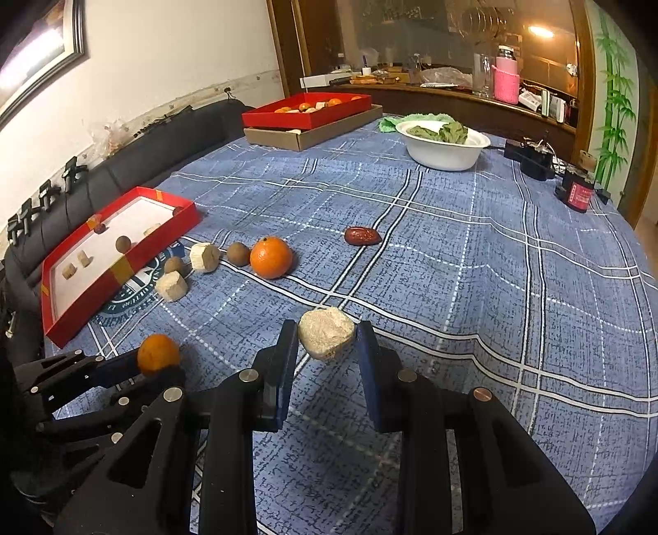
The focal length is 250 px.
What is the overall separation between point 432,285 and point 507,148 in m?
0.377

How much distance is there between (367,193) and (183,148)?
121.8cm

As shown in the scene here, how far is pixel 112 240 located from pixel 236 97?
4.707ft

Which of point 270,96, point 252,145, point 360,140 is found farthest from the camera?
point 270,96

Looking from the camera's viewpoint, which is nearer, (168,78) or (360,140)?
(360,140)

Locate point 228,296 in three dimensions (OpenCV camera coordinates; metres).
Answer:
(-0.081, 0.023, 0.199)

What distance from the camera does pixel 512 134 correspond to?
508 millimetres

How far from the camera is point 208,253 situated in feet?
0.723

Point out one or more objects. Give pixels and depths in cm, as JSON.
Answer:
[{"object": "pale beige chunk", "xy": [326, 332], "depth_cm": 11.6}]

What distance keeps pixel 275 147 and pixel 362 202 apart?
1.045ft

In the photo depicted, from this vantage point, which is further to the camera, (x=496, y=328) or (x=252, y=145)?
(x=252, y=145)

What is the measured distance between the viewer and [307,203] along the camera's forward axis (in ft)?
0.958

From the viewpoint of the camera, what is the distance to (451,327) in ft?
0.501

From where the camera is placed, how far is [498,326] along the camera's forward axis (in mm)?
145

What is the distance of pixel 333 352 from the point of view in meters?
0.116

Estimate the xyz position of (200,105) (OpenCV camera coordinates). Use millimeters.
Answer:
(-754, -979, 1154)

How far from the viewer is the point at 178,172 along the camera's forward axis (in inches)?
19.14

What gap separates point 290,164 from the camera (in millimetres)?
380
